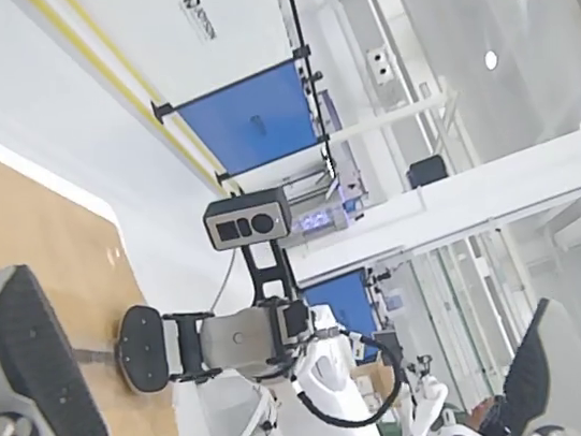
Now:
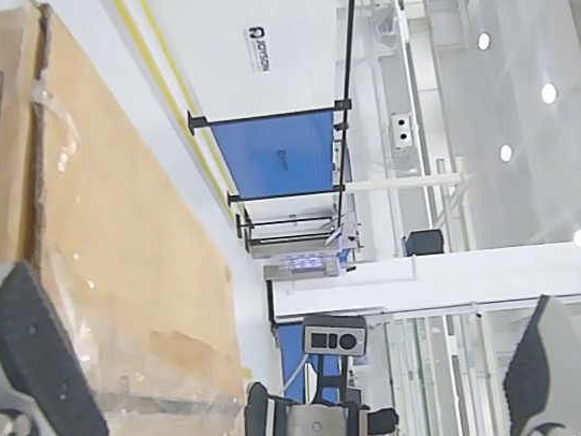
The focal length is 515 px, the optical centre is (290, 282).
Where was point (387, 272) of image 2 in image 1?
[396, 210]
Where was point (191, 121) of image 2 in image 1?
[157, 111]
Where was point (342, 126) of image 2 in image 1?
[309, 75]
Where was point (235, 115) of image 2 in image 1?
[198, 92]
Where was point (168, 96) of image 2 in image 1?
[125, 91]
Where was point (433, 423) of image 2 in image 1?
[480, 347]
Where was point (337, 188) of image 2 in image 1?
[322, 139]
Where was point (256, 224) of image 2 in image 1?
hidden
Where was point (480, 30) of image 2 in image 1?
out of view
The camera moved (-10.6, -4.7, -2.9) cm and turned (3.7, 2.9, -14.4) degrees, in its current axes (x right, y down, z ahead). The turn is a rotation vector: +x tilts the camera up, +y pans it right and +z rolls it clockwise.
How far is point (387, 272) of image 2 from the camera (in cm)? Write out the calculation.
In image 1: (396, 210)
Lens distortion: small
Without the rotation = (396, 210) rotated by (-3.7, -2.9, 14.4) degrees = (379, 269)
Parallax in x = 379 − 387 = -8 px, too small to triangulate
Depth ≈ 622.3 cm
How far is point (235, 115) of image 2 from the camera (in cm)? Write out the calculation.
In image 1: (198, 92)
Lens distortion: small
Without the rotation = (198, 92) rotated by (-3.7, -2.9, 14.4) degrees = (219, 108)
Parallax in x = 219 − 235 = -16 px
Pixels from centre = 219 − 290 = -71 px
Depth = (focal length × move right − pixels from centre × move ahead) / parallax = (515 × (-10.6) − (-71) × (-2.9)) / (-16) = (-5459 − 205.9) / (-16) = -5664.9 / (-16) = 354.1 cm
